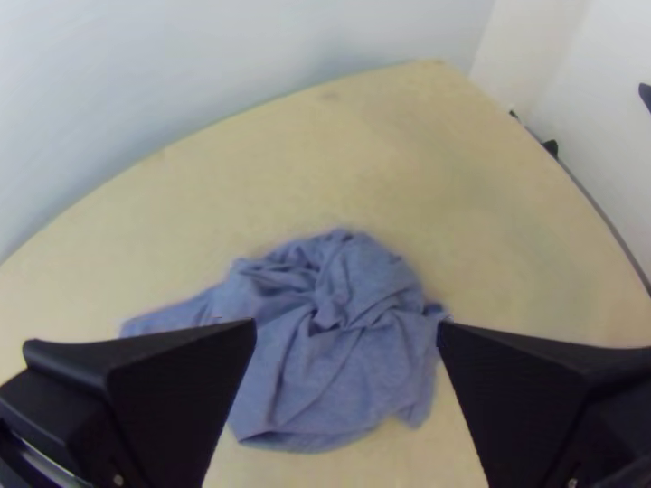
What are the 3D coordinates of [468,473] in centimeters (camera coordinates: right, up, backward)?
(15.0, -24.8, -24.3)

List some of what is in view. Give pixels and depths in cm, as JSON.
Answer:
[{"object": "crumpled shirt", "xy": [341, 342], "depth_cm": 28.9}]

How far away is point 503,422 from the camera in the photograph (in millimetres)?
60

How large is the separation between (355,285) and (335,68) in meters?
0.46

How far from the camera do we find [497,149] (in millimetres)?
446

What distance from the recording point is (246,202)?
39.2 centimetres

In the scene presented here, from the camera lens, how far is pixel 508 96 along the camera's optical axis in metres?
1.06

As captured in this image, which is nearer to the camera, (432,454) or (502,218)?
(432,454)

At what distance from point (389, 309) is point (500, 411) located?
0.24 meters

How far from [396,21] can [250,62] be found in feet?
1.04

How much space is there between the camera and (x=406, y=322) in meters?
0.30

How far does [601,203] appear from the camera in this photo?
1324 millimetres

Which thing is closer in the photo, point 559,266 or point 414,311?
point 414,311

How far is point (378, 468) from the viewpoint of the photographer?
0.25 m

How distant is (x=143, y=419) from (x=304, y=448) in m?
0.27

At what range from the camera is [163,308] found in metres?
0.32

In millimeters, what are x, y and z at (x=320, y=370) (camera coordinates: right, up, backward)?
(-6, -119, -277)

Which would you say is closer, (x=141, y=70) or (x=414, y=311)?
(x=414, y=311)
